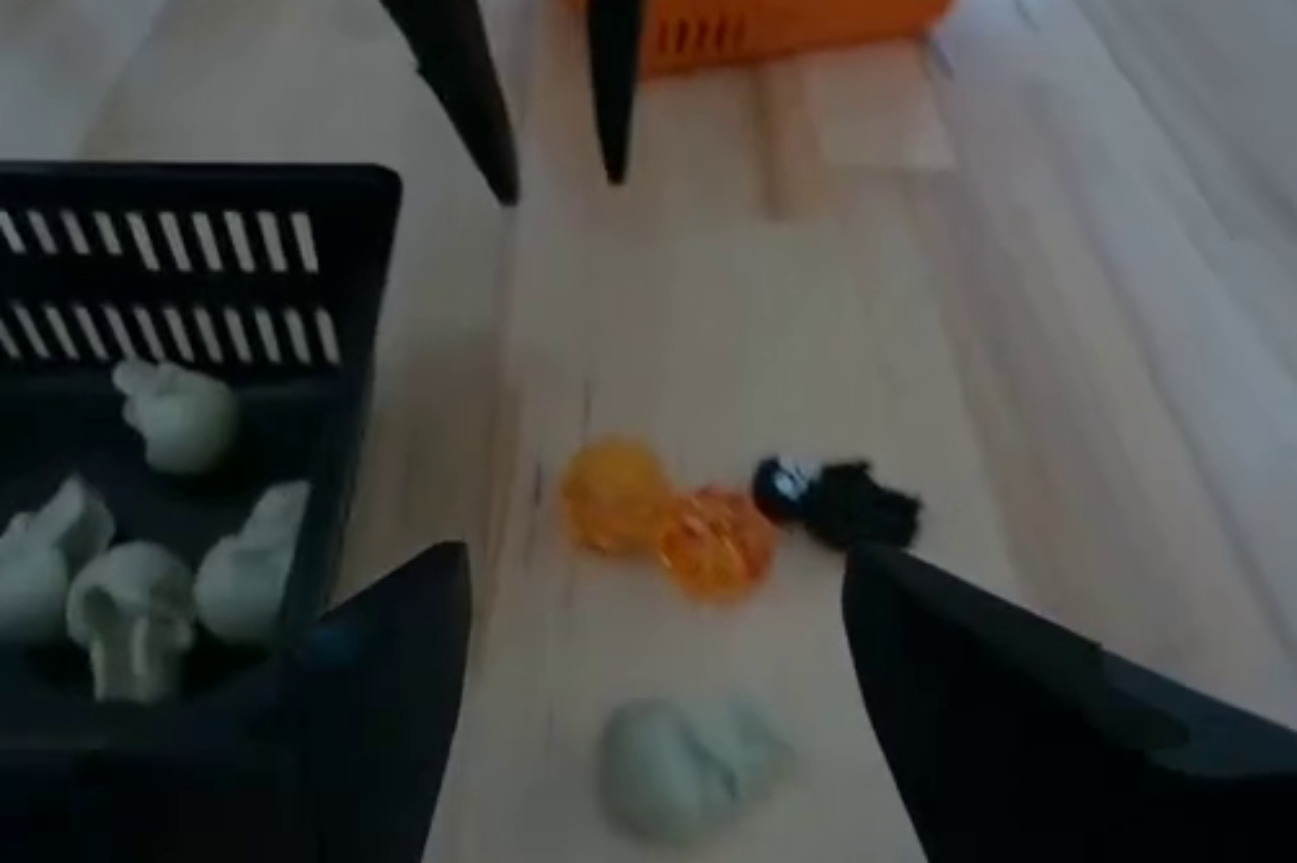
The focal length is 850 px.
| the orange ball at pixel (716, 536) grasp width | 2 cm |
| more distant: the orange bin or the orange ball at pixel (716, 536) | The orange bin |
